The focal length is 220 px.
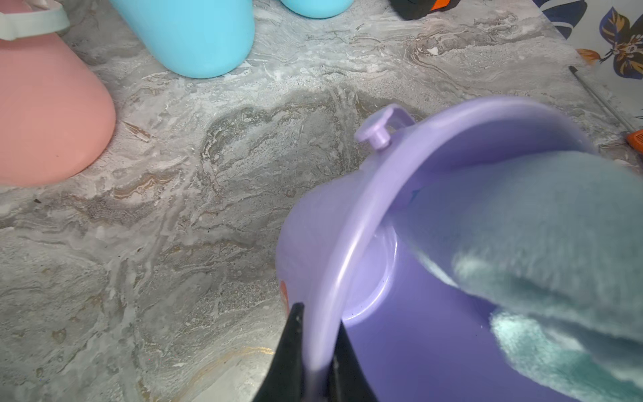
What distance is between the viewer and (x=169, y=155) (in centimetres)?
30.2

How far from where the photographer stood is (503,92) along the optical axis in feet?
1.27

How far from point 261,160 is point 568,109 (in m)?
0.53

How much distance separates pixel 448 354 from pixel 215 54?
1.270 feet

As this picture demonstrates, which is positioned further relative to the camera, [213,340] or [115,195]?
[115,195]

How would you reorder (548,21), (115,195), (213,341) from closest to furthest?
1. (213,341)
2. (115,195)
3. (548,21)

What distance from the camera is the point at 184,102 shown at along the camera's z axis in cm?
31.9

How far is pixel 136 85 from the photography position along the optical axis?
0.32 metres

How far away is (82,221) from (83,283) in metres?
0.07

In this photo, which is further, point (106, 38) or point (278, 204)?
point (106, 38)

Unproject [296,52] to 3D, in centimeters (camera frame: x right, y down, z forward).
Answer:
(-3.3, -20.8, 36.1)

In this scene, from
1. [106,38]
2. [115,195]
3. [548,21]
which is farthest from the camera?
[548,21]

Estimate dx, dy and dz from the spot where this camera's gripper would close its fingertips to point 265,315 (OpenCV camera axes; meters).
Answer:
(-0.060, 0.085, 0.167)

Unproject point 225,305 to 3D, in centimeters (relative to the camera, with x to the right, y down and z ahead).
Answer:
(-10.7, 12.5, 26.3)

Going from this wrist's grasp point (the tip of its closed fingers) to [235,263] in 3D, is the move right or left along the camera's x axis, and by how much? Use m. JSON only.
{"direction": "left", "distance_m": 0.100}

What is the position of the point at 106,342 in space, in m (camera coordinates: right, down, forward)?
(-0.236, 0.159, 0.252)

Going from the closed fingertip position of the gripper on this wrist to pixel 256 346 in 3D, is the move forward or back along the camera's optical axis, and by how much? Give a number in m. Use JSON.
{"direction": "forward", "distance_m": 0.159}

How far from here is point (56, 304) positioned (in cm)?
26.0

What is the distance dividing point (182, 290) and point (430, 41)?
0.53 metres

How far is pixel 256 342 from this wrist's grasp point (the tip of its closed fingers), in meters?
0.21

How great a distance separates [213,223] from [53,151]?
0.18 meters

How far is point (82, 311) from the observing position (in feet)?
0.85

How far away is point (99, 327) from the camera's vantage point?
256 mm

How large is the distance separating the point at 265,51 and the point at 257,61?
21 millimetres

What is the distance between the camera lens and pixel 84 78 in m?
0.25

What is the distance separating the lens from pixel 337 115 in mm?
339

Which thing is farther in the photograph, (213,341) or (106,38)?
(106,38)
